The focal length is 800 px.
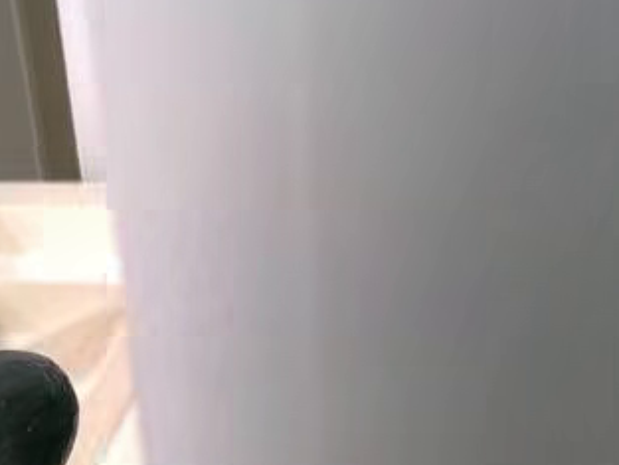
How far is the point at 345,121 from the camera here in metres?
0.054

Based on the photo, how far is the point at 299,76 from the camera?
55 mm

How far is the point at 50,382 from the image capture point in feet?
0.286

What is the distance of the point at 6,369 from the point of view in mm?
85

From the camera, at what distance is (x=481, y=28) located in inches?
2.03

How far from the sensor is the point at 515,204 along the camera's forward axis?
5.4cm

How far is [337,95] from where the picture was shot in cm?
5.4
